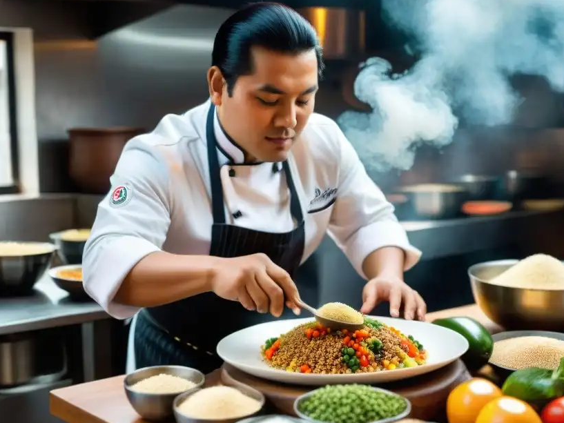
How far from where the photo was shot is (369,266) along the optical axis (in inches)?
92.2

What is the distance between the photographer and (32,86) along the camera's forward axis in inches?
159

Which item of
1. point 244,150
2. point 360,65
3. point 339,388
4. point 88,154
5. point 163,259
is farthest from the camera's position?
point 360,65

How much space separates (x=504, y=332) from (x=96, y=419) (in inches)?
39.9

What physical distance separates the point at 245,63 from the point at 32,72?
8.38 feet

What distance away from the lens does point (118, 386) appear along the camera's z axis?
1.61 m

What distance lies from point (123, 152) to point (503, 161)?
3730mm

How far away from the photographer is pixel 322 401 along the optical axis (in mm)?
1293

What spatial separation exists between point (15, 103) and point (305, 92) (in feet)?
9.03

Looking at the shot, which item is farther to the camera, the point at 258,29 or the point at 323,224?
the point at 323,224

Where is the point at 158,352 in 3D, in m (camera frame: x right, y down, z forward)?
(-0.35, 0.40, 2.16)

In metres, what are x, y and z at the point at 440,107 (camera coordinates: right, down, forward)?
(0.91, -0.59, 4.41)

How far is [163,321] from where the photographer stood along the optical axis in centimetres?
222

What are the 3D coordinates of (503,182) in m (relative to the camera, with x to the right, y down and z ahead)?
(1.50, -0.20, 5.18)

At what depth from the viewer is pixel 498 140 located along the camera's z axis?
17.2 ft

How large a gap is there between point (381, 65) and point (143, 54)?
1.44 meters

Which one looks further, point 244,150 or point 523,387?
point 244,150

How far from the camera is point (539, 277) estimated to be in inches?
80.3

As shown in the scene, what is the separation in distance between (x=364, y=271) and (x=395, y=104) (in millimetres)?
1519

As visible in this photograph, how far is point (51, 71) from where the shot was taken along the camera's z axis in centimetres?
410

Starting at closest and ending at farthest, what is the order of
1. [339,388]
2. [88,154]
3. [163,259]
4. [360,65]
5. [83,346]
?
[339,388] < [163,259] < [83,346] < [88,154] < [360,65]

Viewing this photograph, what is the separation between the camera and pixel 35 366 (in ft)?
9.51

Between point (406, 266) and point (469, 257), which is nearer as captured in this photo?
point (406, 266)
